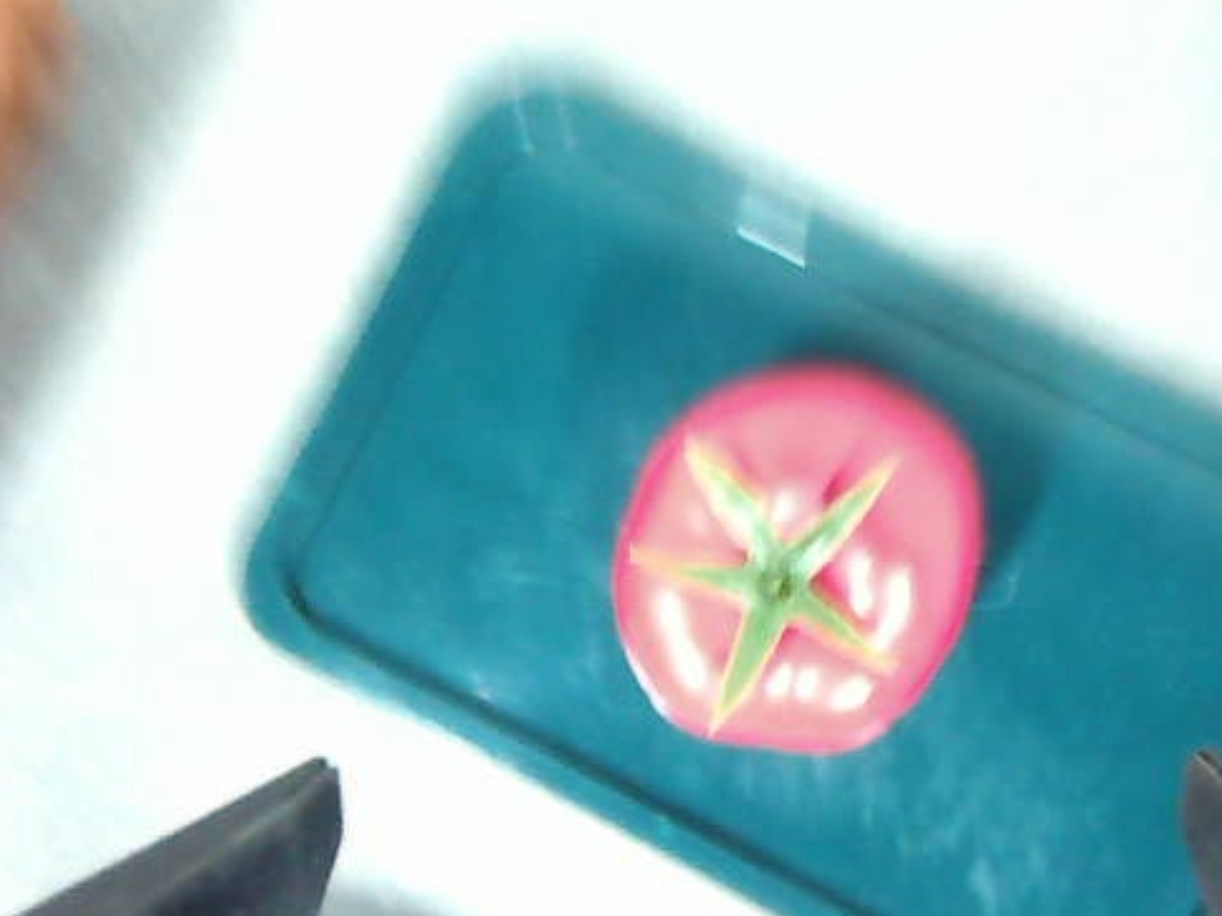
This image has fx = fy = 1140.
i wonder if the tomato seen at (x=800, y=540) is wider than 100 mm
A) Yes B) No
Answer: B
